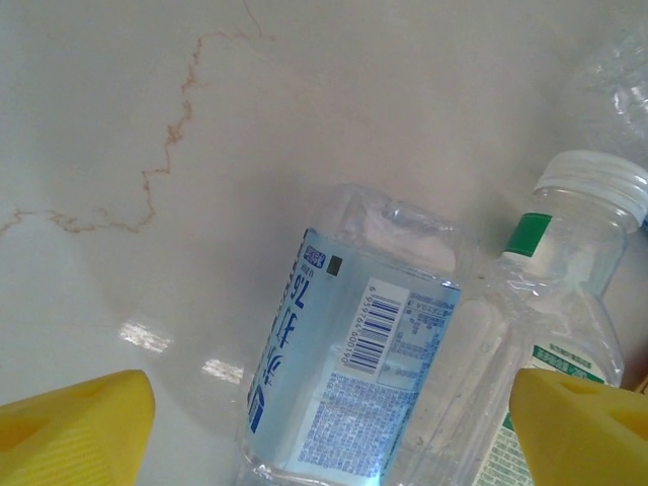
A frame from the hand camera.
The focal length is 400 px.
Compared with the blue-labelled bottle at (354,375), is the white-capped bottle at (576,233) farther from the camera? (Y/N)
Y.
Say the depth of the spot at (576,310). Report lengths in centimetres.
15.4 cm.
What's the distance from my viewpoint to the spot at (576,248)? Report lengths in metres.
0.160 m.
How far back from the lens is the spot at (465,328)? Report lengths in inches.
7.6 in.
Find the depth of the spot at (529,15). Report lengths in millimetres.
179 mm.
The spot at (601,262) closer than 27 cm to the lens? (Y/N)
Y.
